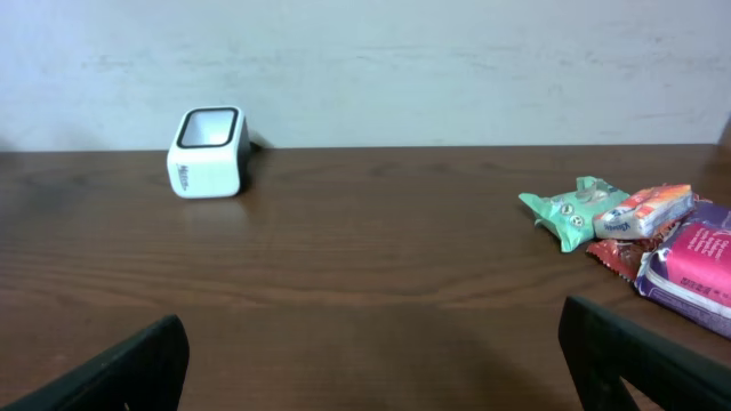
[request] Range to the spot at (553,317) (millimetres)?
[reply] about 306 mm
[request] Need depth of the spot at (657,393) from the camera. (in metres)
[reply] about 0.061 m
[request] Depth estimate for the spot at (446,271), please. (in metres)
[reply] about 0.358 m
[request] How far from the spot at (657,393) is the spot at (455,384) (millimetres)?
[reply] about 220 mm
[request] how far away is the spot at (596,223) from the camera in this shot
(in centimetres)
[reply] about 36.8 cm
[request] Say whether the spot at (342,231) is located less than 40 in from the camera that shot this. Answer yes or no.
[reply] yes
